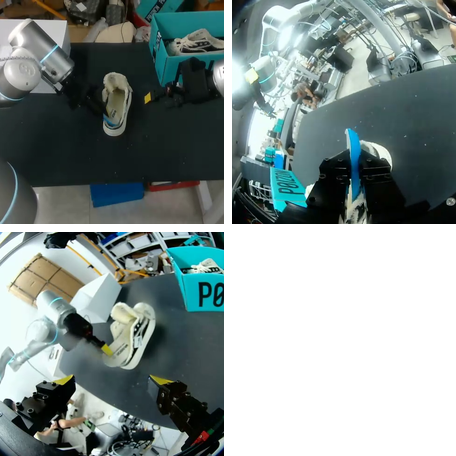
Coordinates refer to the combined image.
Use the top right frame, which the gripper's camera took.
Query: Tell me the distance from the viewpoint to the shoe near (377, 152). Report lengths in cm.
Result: 12.1 cm
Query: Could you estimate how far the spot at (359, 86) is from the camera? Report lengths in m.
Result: 1.529 m
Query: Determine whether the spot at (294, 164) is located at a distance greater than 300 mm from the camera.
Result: yes
